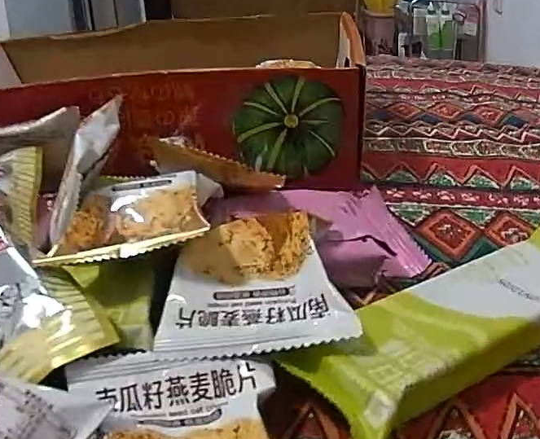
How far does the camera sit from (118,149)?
0.331 m

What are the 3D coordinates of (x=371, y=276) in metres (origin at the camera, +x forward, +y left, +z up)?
(0.238, -0.040, -0.022)

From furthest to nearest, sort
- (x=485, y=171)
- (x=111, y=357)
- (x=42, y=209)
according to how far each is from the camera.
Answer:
(x=485, y=171) > (x=42, y=209) > (x=111, y=357)

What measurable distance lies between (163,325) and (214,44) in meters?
0.378

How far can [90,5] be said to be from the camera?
145.49 inches

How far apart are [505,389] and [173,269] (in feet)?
0.413

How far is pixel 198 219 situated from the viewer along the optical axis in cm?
21.7

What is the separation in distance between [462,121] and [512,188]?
12.2 cm

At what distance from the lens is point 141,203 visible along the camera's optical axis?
0.236m

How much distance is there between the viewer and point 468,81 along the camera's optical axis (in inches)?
22.28

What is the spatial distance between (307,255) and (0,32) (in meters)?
2.852

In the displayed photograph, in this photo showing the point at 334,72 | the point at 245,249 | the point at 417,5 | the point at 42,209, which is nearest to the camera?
the point at 245,249

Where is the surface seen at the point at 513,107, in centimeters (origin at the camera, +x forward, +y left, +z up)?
(48.5, -20.8, 10.0)

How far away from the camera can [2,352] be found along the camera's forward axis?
171 mm

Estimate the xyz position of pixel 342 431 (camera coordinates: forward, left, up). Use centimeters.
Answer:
(17.6, -2.3, -6.4)

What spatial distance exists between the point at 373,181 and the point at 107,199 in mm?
163

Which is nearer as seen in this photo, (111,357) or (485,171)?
(111,357)

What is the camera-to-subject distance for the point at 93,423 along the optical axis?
0.490 feet

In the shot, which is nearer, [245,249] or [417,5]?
[245,249]

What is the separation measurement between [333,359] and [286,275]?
0.038 metres

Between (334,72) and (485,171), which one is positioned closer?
(334,72)

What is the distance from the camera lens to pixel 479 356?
0.179m

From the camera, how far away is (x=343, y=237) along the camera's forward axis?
0.247 meters
